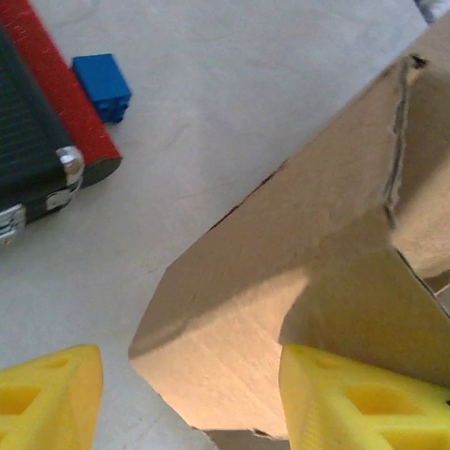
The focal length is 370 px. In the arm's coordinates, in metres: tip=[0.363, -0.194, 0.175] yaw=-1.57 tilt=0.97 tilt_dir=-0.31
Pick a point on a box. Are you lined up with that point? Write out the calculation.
Box: at (335, 258)
Going straight down, the gripper lands at: (87, 388)
Gap right in the image ~ 0.015 m
Gap up in the image ~ 0.017 m
Image right, in the arm's axes = (cos(yaw), sin(yaw)) = (cos(-1.57), sin(-1.57)) = (0.001, -1.000)
Image up, in the arm's axes = (-sin(yaw), cos(yaw)) = (1.000, 0.001)
Move = gap right * image right + gap up * image up = 0.015 * (0.001, -1.000) + 0.017 * (1.000, 0.001) = (0.017, -0.015) m
Goal = tip + move = (0.363, -0.194) + (0.017, -0.015) = (0.380, -0.209) m
Distance to move = sqrt(0.017**2 + (-0.015)**2) = 0.023 m
Lined up (within 0.02 m)? 0.023 >= 0.02, so no
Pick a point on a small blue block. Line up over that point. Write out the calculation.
Small blue block: at (98, 74)
Going straight down, the gripper lands at: (87, 388)
Gap right in the image ~ -0.022 m (as if seen from straight overhead; perspective puts the point's pixel right of the landing spot)
Gap up in the image ~ 0.206 m
Image right, in the arm's axes = (cos(yaw), sin(yaw)) = (cos(-1.57), sin(-1.57)) = (0.001, -1.000)
Image up, in the arm's axes = (-sin(yaw), cos(yaw)) = (1.000, 0.001)
Move = gap right * image right + gap up * image up = -0.022 * (0.001, -1.000) + 0.206 * (1.000, 0.001) = (0.206, 0.022) m
Goal = tip + move = (0.363, -0.194) + (0.206, 0.022) = (0.569, -0.172) m
Distance to move = sqrt(0.206**2 + 0.022**2) = 0.207 m
Already lined up (within 0.02 m)? 0.207 >= 0.02, so no
